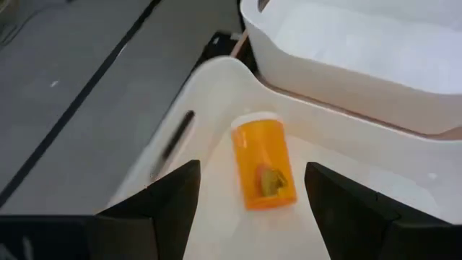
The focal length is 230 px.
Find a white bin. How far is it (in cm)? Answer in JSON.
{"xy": [364, 54], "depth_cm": 23.2}
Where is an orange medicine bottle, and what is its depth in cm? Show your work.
Pixel: (260, 147)
Edge pixels: (253, 112), (272, 207)
Span in the image = sqrt((272 - 253)^2 + (207 - 112)^2) = 97 px
Real span: about 7.3 cm
Distance from the camera = focal length * real span / span in the image = 230 * 7.3 / 97 = 17.3 cm
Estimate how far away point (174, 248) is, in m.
0.07
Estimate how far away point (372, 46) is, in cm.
23.4
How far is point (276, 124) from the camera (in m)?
0.18
